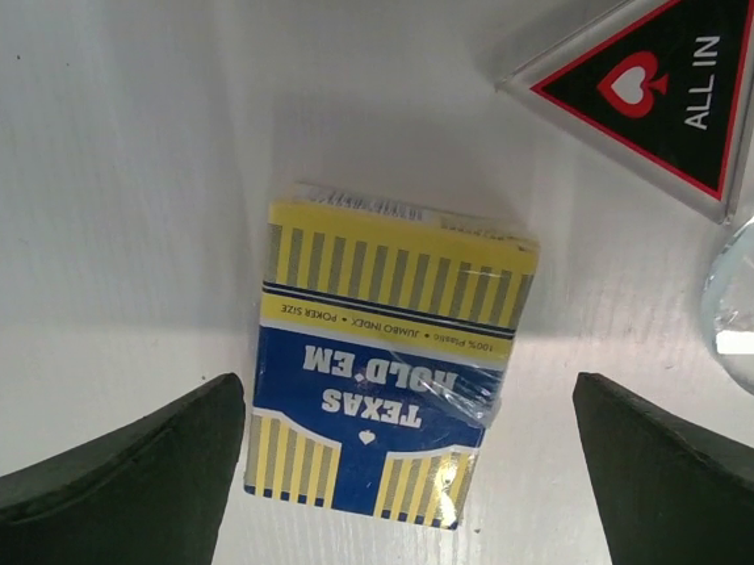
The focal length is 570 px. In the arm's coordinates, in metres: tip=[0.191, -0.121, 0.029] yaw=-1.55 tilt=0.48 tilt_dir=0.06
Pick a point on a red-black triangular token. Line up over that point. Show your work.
Red-black triangular token: at (650, 88)
Going straight down, the gripper lands at: (409, 382)
Offset right in the image: about 0.058 m
Offset up in the image: about 0.072 m
Image right, in the arm's axes = (cos(yaw), sin(yaw)) = (cos(-1.55), sin(-1.55)) = (0.021, -1.000)
Image up, in the arm's axes = (-sin(yaw), cos(yaw)) = (1.000, 0.021)
Move = offset right * image right + offset up * image up = 0.058 * (0.021, -1.000) + 0.072 * (1.000, 0.021) = (0.073, -0.056) m
Target = tip + move = (0.191, -0.121) + (0.073, -0.056) = (0.264, -0.177) m
Length of the move = sqrt(0.073^2 + (-0.056)^2) = 0.092 m
Lined up before the move (within 0.02 m)? 0.092 >= 0.02, so no
